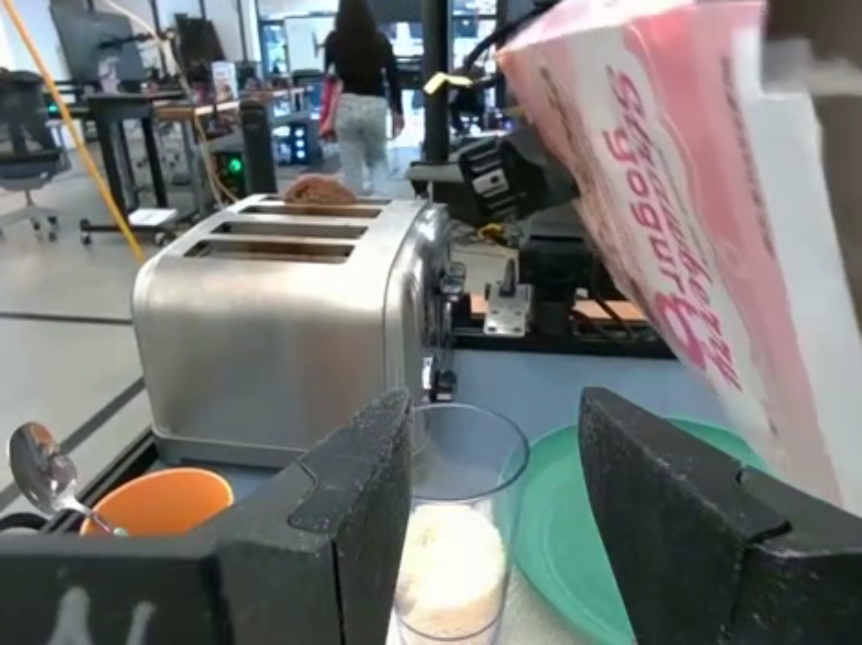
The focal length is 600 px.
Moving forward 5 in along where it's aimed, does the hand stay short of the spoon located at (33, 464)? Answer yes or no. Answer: Yes.
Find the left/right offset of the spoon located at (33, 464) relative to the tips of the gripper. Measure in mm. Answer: 224 to the left
